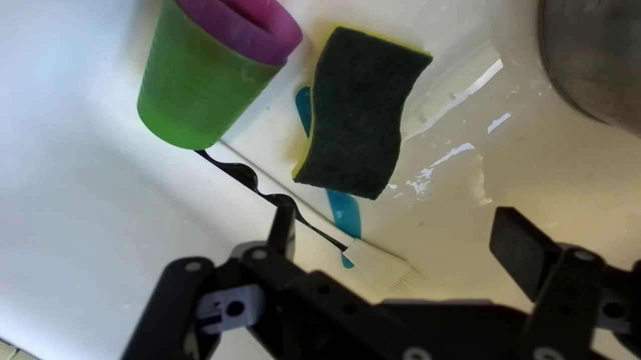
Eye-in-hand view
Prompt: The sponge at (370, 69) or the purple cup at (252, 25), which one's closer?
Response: The purple cup.

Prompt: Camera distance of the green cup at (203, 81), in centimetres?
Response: Roughly 20.7 cm.

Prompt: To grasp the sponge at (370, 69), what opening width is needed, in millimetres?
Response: Roughly 68 mm.

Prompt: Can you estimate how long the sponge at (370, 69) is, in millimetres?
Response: Roughly 115 mm.

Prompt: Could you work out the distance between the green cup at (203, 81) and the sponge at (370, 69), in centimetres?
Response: Roughly 11.0 cm.

